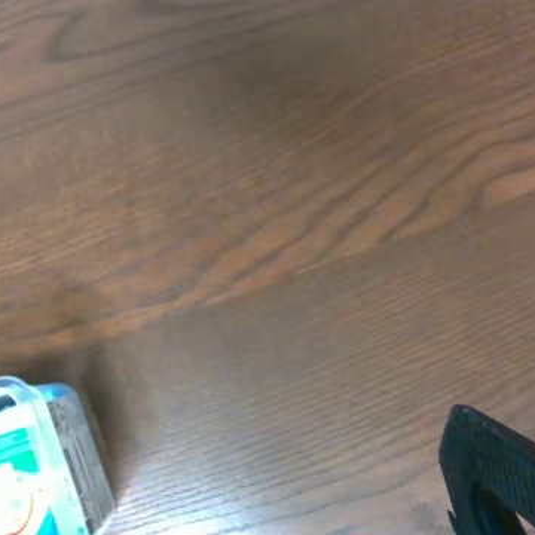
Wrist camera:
Q1. How far ahead, along the approach direction, is the container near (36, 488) from the gripper fingers? Measure in mm.
A1. 160 millimeters

Q2. how far left right up down to get on the container
Measure in mm.
A2. Left: 113 millimeters, down: 201 millimeters

